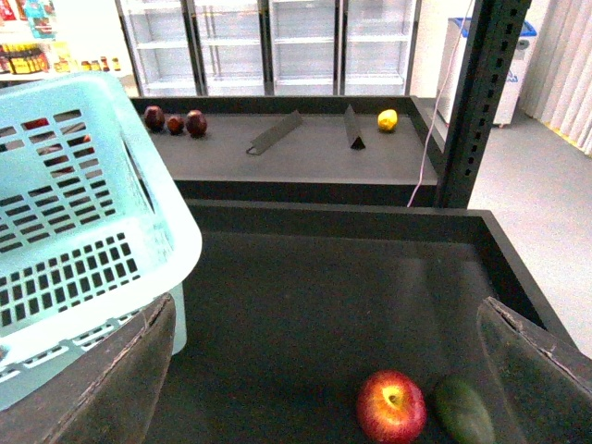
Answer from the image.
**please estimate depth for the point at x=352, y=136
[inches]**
47.2in

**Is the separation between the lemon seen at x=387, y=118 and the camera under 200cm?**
yes

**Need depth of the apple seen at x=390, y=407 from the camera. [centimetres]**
42.1cm

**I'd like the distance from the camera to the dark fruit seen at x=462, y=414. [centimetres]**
42.6cm

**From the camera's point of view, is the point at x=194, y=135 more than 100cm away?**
yes

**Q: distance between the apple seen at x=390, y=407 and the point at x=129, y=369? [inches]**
16.3in

